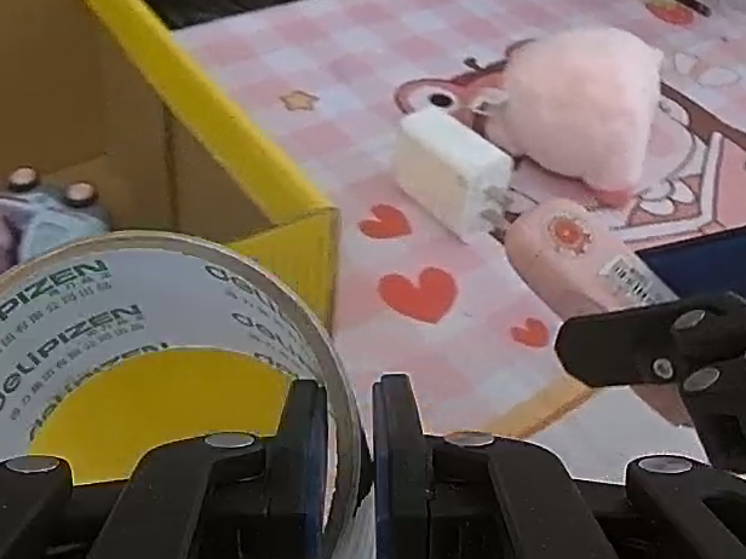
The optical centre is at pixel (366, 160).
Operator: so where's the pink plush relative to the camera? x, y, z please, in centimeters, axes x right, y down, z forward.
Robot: [10.6, -4.0, 42.2]
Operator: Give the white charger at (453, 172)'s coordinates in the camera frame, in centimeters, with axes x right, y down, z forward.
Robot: [4.3, -0.3, 40.8]
